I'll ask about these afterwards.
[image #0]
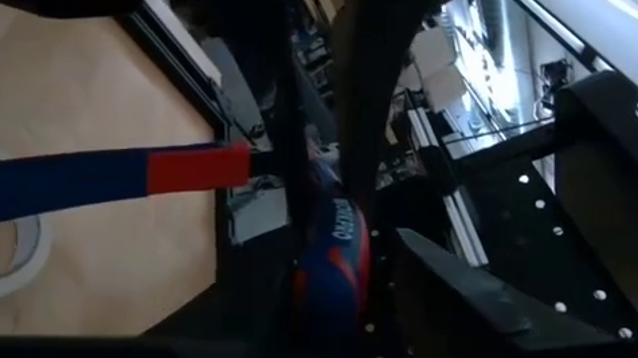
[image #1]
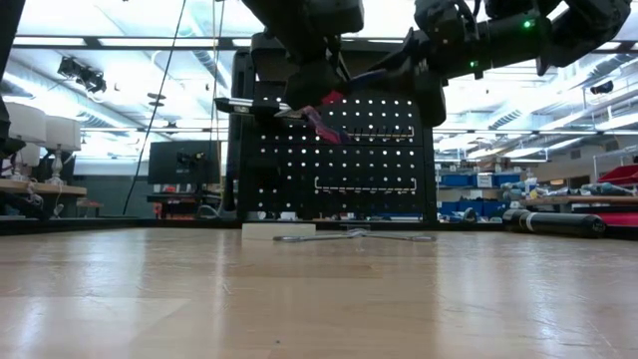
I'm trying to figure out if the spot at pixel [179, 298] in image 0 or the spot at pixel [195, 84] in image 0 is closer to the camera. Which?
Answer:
The spot at pixel [179, 298] in image 0
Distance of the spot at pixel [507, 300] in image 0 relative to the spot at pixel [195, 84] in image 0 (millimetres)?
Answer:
620mm
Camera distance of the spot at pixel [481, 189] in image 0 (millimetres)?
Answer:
463mm
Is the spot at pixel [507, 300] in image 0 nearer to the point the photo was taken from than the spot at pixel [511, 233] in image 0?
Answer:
Yes
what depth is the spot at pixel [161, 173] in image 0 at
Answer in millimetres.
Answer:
138mm
